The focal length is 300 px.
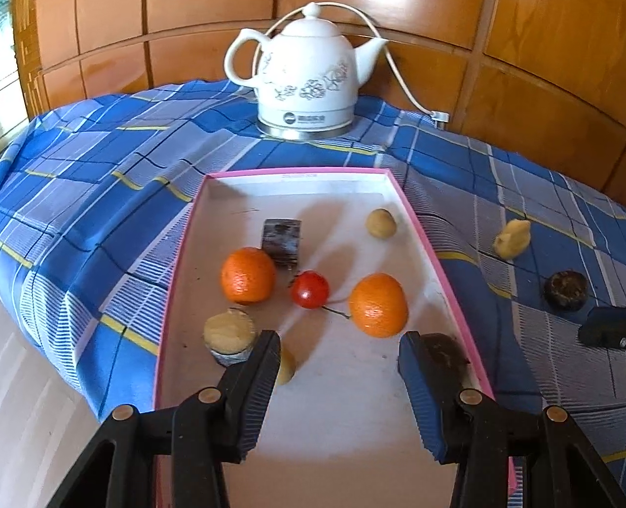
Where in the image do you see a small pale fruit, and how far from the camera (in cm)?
[381, 222], 25.2 cm

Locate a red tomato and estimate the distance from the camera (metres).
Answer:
(310, 289), 0.200 metres

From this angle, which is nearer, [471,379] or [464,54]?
[471,379]

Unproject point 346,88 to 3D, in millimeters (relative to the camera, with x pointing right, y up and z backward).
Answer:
(41, 226, -369)

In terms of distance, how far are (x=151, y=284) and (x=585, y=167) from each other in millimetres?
749

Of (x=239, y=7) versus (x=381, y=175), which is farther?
(x=239, y=7)

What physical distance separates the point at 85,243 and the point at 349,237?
274 millimetres

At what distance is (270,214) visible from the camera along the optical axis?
284mm

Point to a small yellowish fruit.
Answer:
(285, 363)

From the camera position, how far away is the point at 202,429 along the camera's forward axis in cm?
6.3

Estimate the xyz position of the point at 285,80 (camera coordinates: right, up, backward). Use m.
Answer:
(-0.039, 0.227, -0.350)

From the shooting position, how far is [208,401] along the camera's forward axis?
0.244ft

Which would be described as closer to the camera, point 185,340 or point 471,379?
point 471,379

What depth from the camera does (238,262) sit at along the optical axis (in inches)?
7.64

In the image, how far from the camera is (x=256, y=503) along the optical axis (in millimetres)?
122

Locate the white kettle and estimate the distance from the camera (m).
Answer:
(306,72), 0.340 m

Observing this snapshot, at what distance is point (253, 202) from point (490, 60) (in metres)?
0.48

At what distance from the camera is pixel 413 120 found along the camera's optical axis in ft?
1.63

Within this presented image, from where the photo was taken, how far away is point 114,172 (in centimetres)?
31.6

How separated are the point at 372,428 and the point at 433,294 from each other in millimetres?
107

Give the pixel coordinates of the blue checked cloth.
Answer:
(94, 189)

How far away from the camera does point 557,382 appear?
0.548 ft

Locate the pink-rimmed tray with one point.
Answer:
[183, 260]
